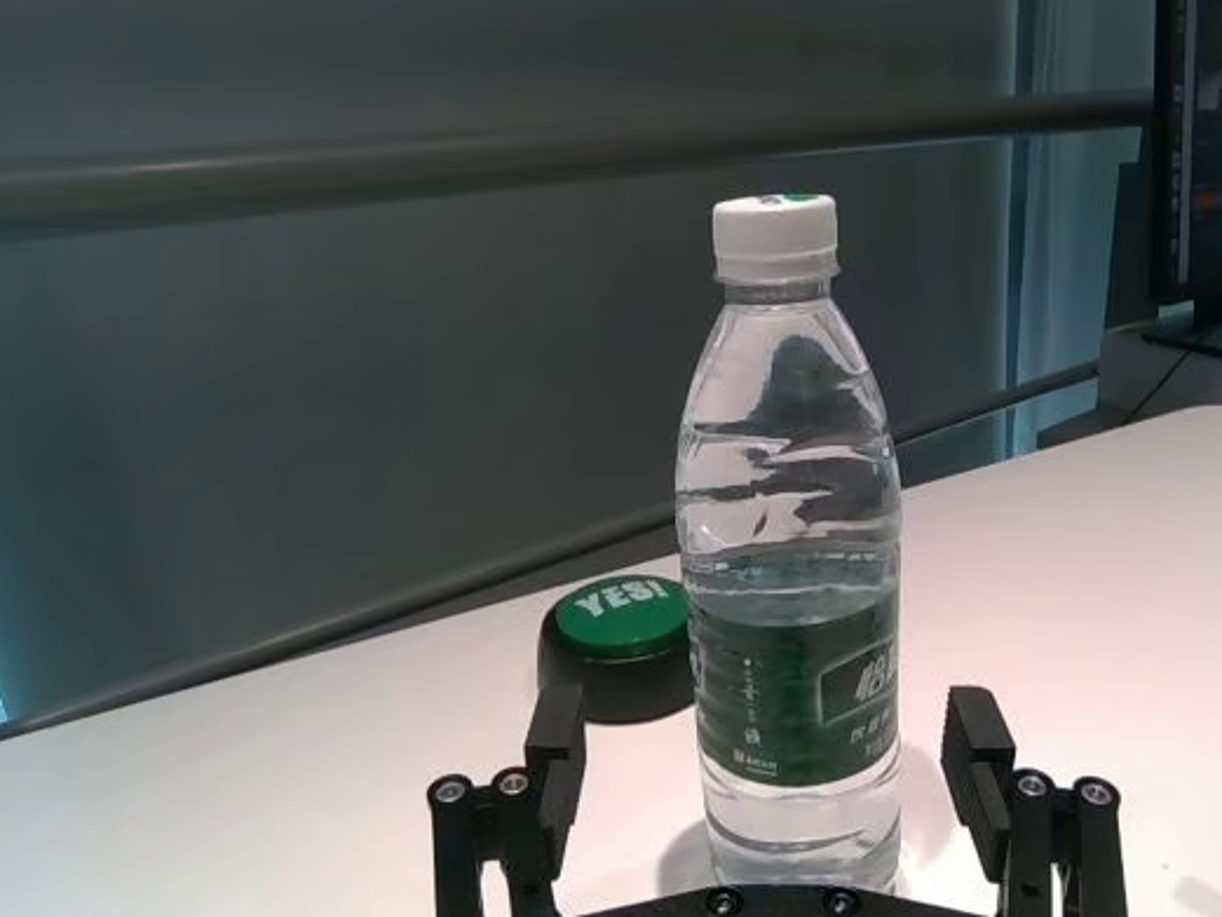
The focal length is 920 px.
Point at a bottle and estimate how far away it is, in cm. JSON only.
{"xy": [789, 498], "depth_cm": 23.4}
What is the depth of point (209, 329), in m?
0.821
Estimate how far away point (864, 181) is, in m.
1.218
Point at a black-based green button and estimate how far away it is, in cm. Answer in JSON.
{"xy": [618, 634], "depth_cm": 40.8}
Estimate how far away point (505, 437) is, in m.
1.017
